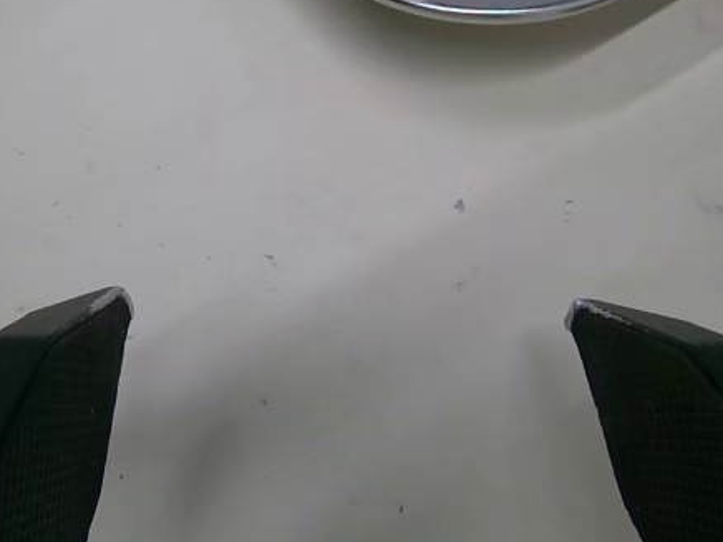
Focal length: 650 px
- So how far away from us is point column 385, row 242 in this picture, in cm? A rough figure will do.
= 14
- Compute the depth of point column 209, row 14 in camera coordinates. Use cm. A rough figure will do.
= 16
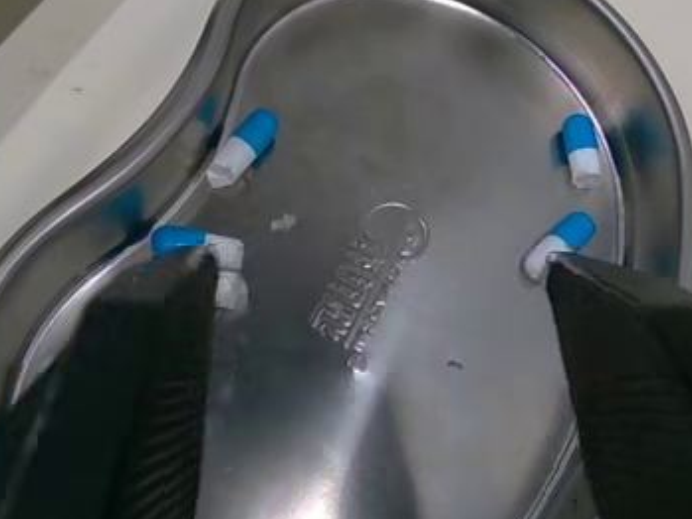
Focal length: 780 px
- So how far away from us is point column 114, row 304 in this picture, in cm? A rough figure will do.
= 8
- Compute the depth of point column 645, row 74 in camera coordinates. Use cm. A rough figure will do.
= 18
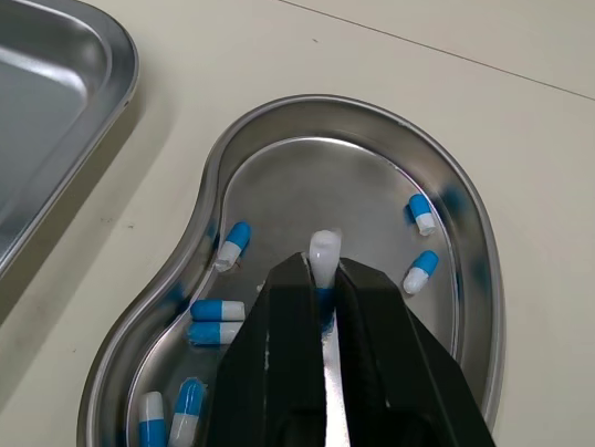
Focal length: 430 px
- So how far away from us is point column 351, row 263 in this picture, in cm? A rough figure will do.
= 10
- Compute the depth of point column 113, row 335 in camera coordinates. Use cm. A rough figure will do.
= 12
